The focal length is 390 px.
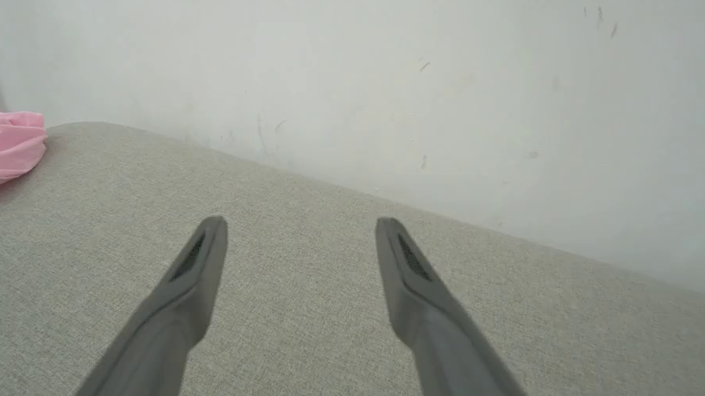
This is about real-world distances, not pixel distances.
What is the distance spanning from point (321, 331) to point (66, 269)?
0.671 ft

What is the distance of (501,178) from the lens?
53.4cm

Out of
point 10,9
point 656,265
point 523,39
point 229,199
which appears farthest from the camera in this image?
point 10,9

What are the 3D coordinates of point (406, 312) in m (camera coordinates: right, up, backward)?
(0.012, -0.026, -0.090)

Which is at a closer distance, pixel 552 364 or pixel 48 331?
pixel 48 331

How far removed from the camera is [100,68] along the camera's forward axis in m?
0.688

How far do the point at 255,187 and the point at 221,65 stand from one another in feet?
0.916

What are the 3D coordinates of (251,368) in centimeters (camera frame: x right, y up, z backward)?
(-6.0, -10.3, -22.6)

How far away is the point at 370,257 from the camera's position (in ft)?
1.101

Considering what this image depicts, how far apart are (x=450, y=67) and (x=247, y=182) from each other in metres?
0.281

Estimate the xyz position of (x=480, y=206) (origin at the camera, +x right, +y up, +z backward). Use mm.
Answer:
(177, -11, -562)

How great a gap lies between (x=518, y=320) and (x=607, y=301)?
0.095 metres

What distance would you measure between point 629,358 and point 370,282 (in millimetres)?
186

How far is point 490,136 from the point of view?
1.683 ft

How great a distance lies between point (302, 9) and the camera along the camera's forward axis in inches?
20.20

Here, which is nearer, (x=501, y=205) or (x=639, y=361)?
(x=639, y=361)

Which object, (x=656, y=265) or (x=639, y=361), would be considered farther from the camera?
(x=656, y=265)

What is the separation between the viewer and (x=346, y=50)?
0.520m

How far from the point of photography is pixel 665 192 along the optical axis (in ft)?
1.566

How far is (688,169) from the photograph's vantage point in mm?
459

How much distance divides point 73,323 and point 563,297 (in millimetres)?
370

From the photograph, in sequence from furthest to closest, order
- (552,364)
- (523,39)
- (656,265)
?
(656,265)
(523,39)
(552,364)

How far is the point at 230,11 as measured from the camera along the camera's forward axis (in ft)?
1.796
